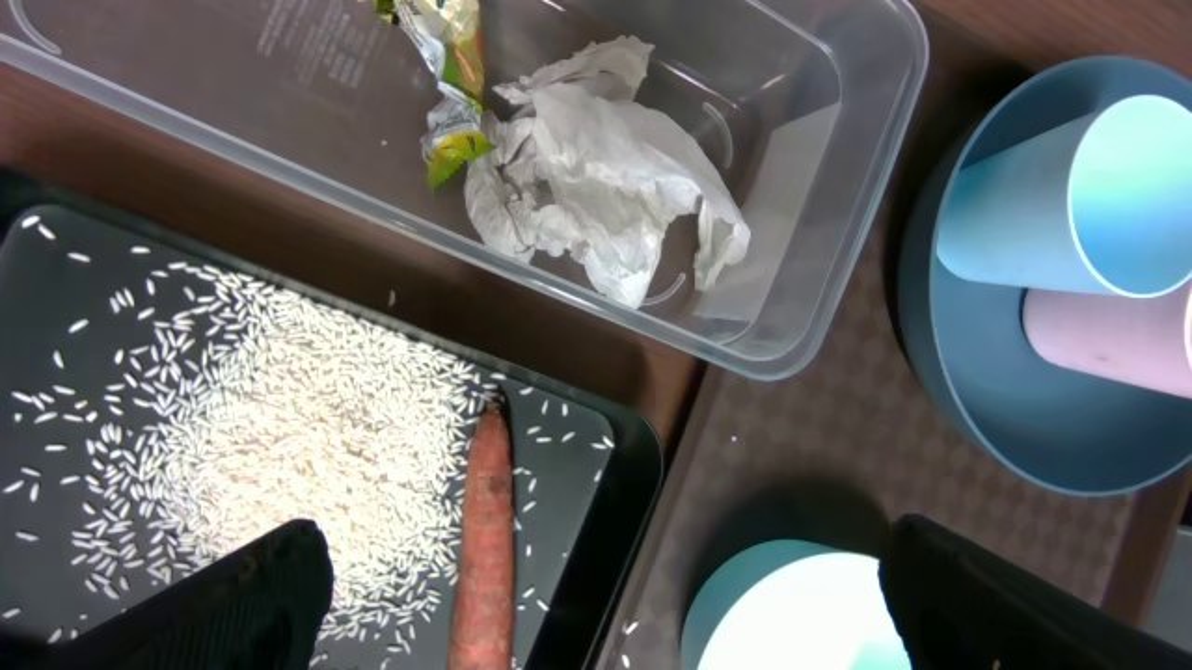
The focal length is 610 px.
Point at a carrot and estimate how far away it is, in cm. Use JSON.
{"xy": [481, 626], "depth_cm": 24.4}
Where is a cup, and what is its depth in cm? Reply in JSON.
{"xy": [1066, 214], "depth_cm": 22.9}
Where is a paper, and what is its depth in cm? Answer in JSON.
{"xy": [598, 170], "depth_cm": 21.3}
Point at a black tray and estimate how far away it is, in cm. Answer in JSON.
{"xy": [585, 522], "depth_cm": 27.6}
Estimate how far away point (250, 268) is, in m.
0.24
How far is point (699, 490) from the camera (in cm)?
28.6
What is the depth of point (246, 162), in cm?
15.1
